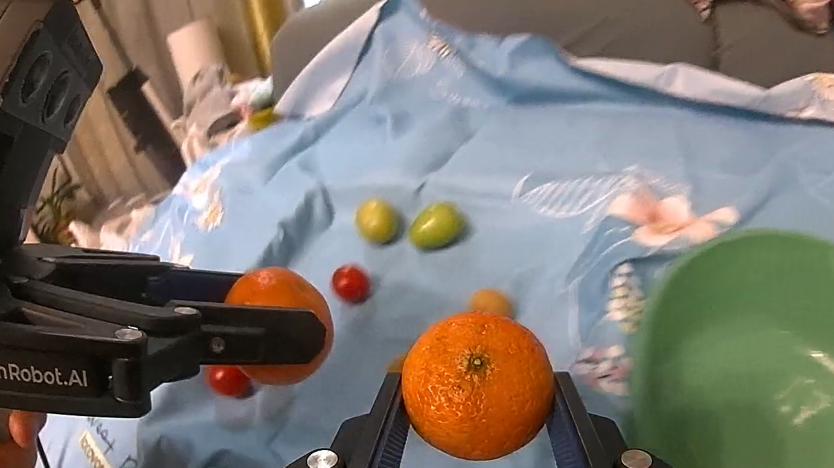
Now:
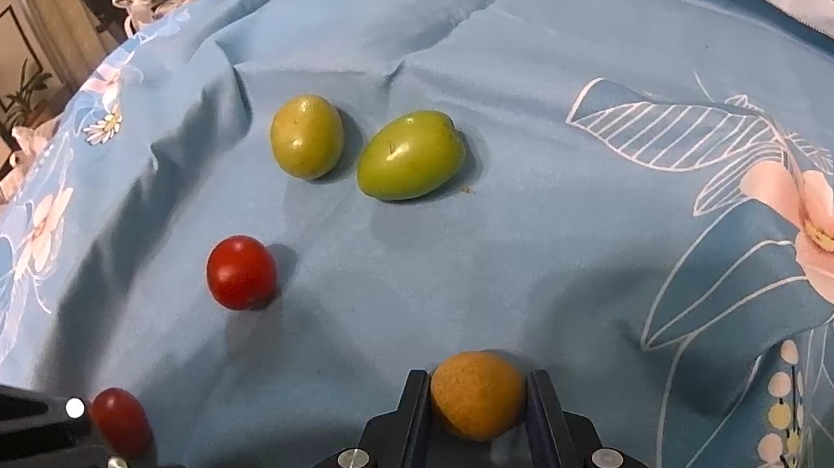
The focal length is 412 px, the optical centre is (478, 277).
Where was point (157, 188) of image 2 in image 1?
[281, 249]
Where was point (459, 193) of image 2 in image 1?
[462, 244]
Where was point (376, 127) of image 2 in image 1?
[414, 215]
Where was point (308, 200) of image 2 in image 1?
[380, 254]
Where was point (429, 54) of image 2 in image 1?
[439, 173]
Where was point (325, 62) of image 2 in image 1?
[381, 181]
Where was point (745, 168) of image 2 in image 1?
[611, 202]
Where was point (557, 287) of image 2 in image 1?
[514, 275]
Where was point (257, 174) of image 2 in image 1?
[345, 244]
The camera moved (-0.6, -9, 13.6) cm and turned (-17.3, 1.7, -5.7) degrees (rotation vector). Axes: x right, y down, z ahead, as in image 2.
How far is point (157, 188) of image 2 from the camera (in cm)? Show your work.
Same point in image 1: (281, 249)
Lens distortion: too large to triangulate
Estimated depth ≈ 15.9 cm
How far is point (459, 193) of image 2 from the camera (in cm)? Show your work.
Same point in image 1: (462, 244)
Lens distortion: small
With the camera's turn undone = (462, 244) rotated by (17.3, -1.7, 5.7) degrees = (458, 109)
Parallax in y = 109 − 193 = -84 px
Pixels from centre = 109 − 277 = -168 px
Depth = (focal length × move down − pixels from centre × move ahead) / parallax = (412 × (-9) − (-168) × 13.6) / (-84) = (-3708 − (-2284.8)) / (-84) = -1423.2 / (-84) = 16.9 cm
